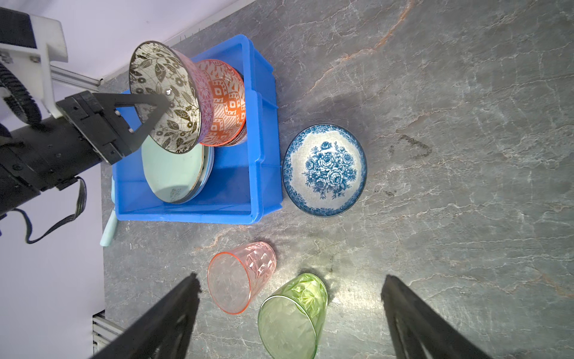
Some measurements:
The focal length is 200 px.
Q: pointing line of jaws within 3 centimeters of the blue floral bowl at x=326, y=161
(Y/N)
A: N
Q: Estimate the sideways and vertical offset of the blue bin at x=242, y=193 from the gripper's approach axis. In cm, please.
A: left 8.9 centimeters; down 12.2 centimeters
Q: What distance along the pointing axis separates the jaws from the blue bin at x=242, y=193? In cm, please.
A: approximately 27.1 centimeters
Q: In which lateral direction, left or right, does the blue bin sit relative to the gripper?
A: left
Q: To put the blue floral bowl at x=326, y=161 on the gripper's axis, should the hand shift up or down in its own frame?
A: down
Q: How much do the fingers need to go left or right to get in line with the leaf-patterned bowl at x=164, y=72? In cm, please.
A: left 16.0 centimeters
